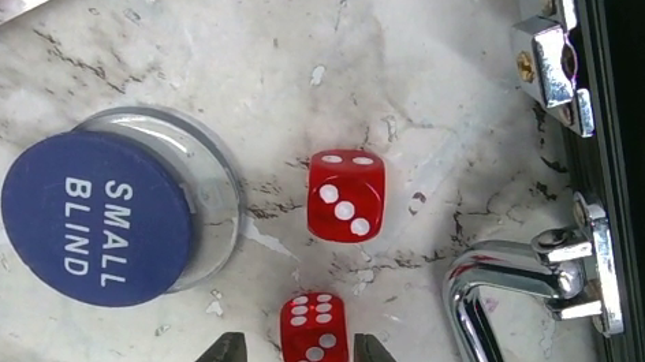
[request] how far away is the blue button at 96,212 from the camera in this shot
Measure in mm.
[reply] The blue button at 96,212 appears at a camera distance of 145 mm.
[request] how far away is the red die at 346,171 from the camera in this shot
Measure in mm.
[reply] The red die at 346,171 appears at a camera distance of 133 mm.
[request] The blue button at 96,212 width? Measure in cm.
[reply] The real-world width of the blue button at 96,212 is close to 4.8 cm.
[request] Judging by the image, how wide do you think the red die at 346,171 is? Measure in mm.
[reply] The red die at 346,171 is roughly 17 mm across.
